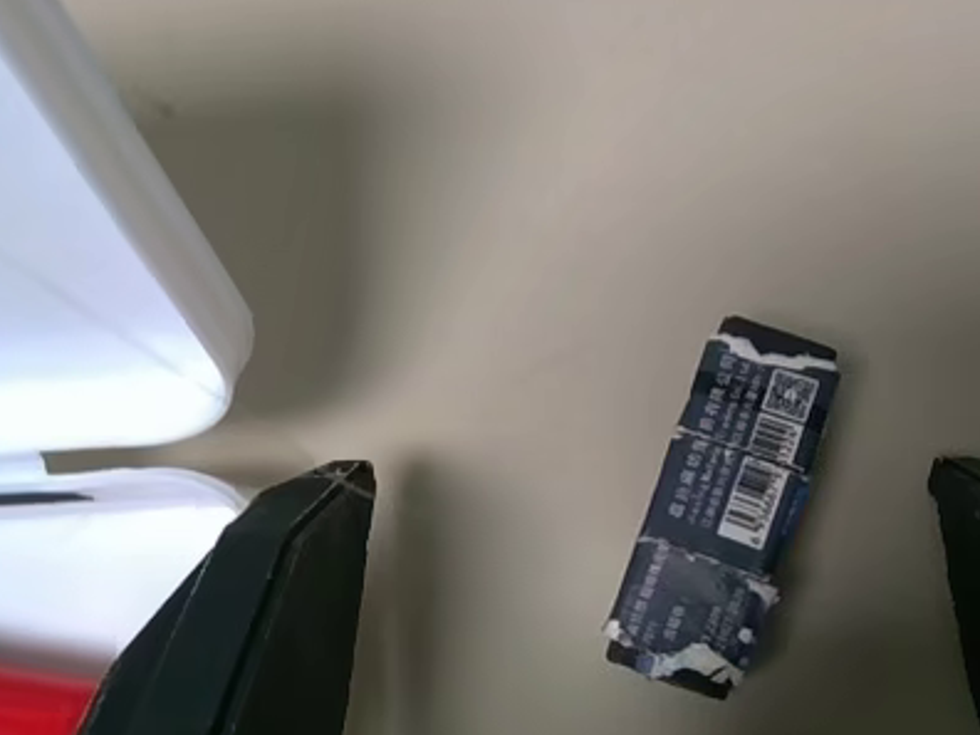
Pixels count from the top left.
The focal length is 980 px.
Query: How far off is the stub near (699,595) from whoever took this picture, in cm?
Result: About 11.7cm
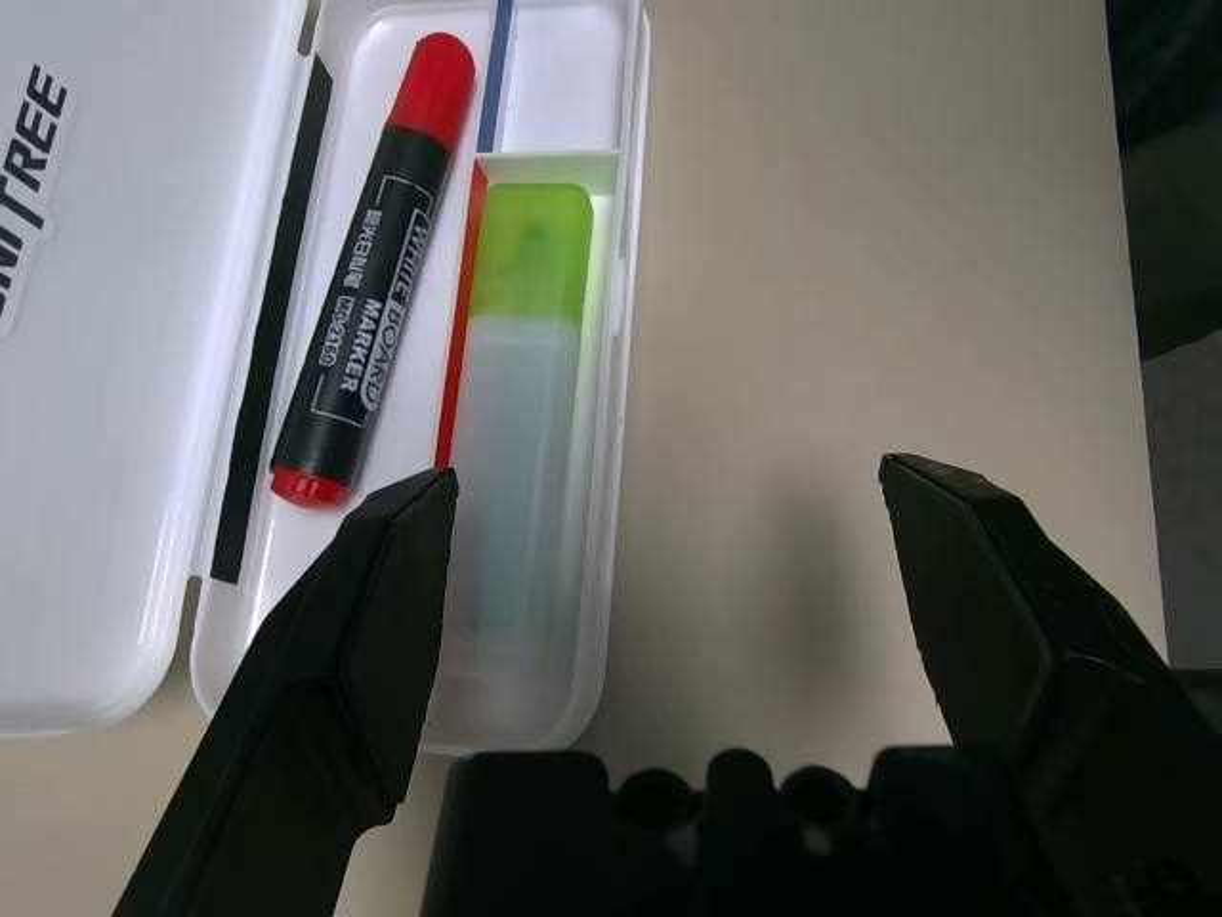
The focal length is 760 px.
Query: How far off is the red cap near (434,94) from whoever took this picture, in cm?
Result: About 18.8cm
